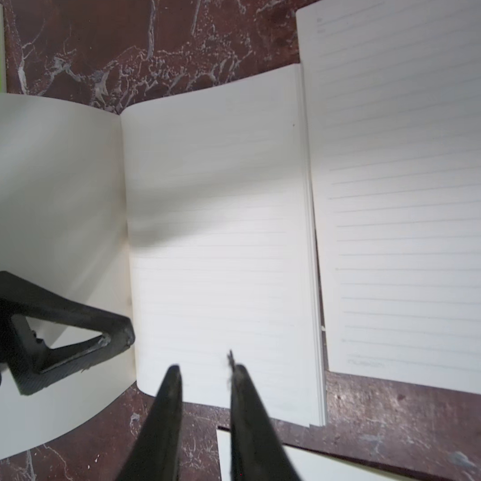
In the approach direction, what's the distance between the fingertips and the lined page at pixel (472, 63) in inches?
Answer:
4.0 inches
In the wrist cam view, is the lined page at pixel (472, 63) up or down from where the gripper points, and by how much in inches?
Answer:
up 3.2 inches
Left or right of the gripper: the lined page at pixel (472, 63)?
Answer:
right
